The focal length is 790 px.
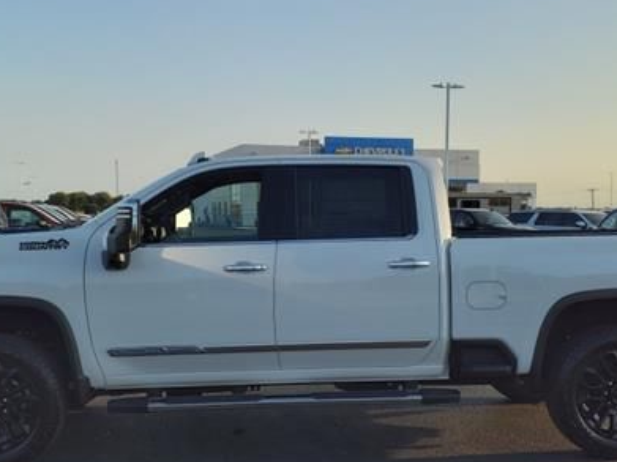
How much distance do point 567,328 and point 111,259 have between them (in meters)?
3.06

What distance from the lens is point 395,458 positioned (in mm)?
5296

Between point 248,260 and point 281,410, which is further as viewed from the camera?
point 281,410

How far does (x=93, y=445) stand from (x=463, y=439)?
2.66m

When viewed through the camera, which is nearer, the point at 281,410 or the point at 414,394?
the point at 414,394

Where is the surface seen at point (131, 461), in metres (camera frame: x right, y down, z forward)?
(-1.19, 1.54, 5.28)

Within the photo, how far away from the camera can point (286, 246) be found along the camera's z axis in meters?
5.11

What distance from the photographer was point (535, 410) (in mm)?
6408

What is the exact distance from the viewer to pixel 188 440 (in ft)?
18.8

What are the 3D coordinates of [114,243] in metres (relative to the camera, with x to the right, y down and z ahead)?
(-1.20, 0.08, 4.85)

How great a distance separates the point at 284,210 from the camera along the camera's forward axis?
5.25 meters

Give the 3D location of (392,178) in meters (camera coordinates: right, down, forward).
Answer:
(0.57, -0.35, 5.33)

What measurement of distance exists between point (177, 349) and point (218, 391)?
17.2 inches

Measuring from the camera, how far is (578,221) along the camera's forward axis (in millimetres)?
24537

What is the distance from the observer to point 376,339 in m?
5.09

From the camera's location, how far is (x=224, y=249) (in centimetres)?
508

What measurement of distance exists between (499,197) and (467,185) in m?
2.60

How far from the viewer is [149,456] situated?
17.7 feet

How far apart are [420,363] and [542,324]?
2.73 ft

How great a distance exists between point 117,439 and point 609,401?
347 cm

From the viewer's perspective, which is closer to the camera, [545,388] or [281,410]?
[545,388]
